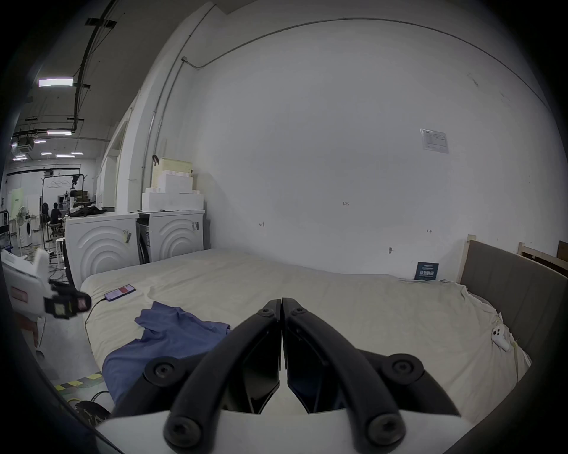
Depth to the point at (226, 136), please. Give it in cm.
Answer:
around 142.4 cm
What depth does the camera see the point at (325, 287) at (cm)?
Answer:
around 82.5 cm
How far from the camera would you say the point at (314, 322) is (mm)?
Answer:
around 74 mm
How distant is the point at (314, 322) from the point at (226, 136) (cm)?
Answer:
around 174.5 cm
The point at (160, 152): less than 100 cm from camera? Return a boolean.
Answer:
false
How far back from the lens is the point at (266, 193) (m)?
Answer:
around 1.296 m
